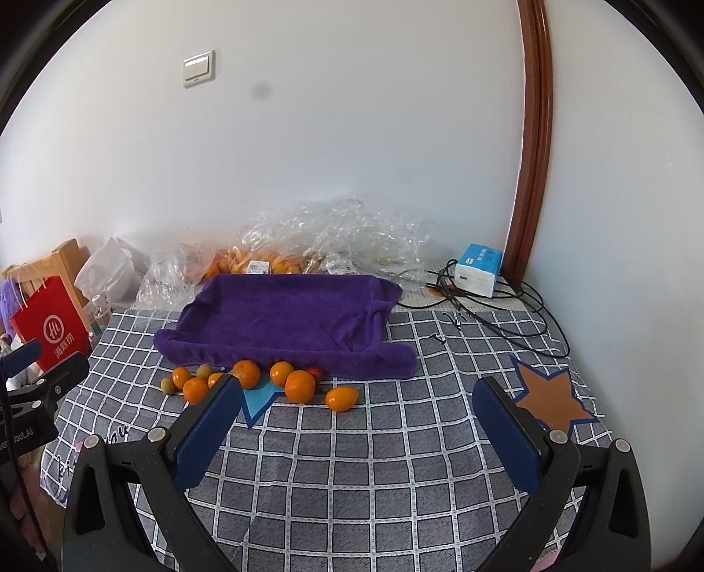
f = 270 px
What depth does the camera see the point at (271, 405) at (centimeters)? about 32.2 centimeters
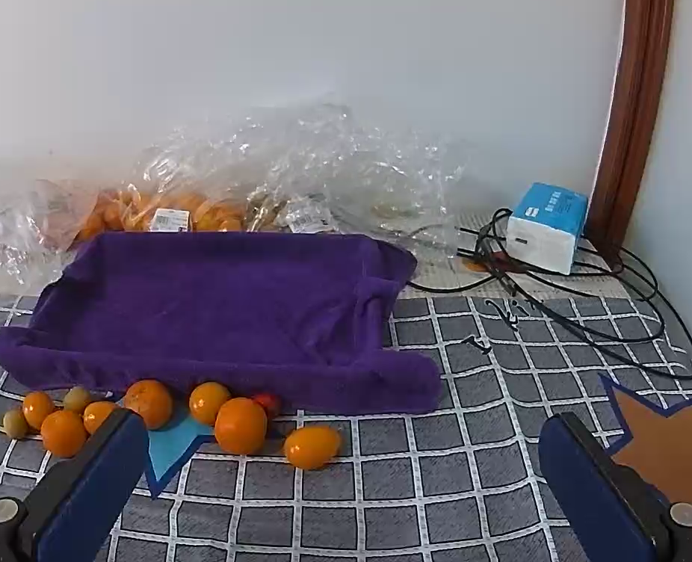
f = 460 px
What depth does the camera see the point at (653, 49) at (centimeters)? about 48.0 centimeters
